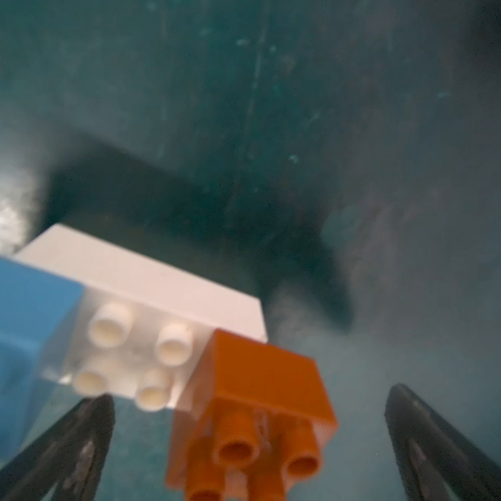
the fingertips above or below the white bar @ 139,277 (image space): below
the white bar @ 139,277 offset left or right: 2.8 cm left
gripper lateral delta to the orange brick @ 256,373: 0.3 cm right
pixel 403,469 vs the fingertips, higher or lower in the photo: lower
